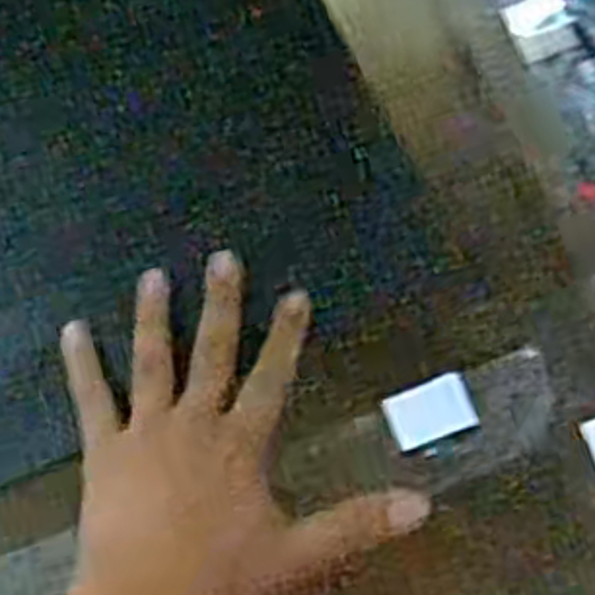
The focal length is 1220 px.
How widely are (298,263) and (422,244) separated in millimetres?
68

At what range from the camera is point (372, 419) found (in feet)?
2.02

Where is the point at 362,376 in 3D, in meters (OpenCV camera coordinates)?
(0.033, 0.039, 0.621)

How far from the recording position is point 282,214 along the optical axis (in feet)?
2.07

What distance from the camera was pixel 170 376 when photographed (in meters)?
0.60

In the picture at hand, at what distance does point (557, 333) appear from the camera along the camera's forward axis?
0.64 m

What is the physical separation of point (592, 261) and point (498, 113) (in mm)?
92

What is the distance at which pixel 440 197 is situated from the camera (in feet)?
2.13

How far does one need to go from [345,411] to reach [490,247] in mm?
118

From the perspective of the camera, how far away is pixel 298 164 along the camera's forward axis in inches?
25.22

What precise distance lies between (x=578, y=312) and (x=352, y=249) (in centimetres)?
12.0

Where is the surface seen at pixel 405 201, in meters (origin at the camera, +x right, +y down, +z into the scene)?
(0.057, -0.051, 0.646)

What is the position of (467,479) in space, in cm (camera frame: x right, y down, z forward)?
(8.5, 9.1, 62.6)

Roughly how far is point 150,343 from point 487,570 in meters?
0.20

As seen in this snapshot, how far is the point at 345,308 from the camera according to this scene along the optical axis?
0.63 metres

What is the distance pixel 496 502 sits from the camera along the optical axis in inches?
24.59

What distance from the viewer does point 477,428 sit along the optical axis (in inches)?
24.31

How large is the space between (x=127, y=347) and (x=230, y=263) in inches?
2.69
